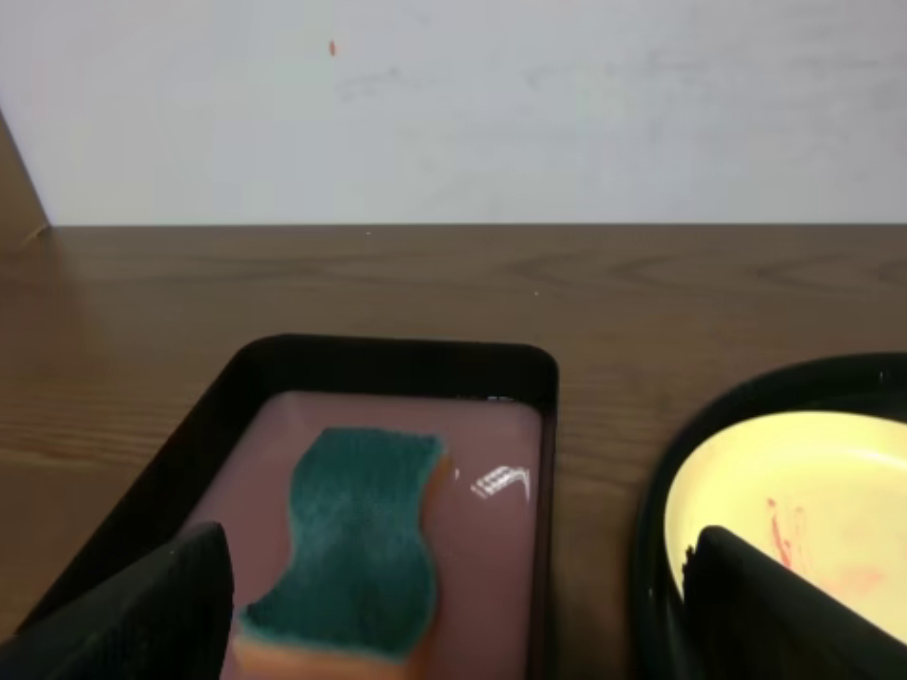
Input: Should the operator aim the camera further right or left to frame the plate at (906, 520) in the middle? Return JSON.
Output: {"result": "right"}
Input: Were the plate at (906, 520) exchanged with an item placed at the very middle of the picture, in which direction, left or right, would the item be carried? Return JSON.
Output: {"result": "right"}
